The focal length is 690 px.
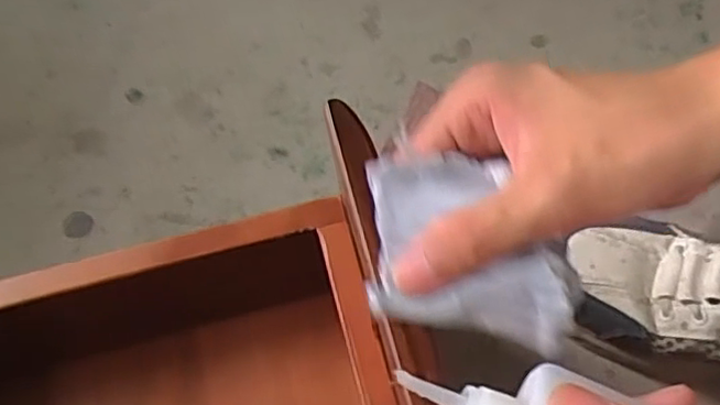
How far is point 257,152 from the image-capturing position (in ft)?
1.672

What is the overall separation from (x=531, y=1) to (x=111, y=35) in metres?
0.348

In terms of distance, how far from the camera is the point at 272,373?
37.1cm

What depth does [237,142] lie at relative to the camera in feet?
1.680

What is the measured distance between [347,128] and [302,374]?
0.504ft

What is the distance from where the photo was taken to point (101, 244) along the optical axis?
0.456m

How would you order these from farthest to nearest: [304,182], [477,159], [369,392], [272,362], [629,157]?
[304,182] > [272,362] > [369,392] > [477,159] > [629,157]

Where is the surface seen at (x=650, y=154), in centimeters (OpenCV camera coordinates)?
(9.5, -1.6, 22.6)

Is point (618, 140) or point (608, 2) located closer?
point (618, 140)

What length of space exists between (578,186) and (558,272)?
3.2 cm

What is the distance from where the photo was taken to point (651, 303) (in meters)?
0.421

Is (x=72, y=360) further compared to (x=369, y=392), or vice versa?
(x=72, y=360)

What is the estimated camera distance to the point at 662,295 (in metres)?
0.417

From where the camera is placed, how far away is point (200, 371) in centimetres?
37.5

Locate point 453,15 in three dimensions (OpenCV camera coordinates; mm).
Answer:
(78, -156, 577)

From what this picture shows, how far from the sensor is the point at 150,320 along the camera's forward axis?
0.397 m

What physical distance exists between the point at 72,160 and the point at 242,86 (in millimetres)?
136

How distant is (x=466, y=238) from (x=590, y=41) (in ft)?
1.341

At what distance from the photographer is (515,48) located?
570mm

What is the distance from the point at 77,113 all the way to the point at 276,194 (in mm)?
161

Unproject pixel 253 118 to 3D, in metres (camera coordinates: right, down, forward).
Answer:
(-0.080, -0.064, 0.522)

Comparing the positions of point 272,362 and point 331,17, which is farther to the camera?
point 331,17

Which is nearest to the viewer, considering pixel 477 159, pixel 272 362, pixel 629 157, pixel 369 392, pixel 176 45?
pixel 629 157
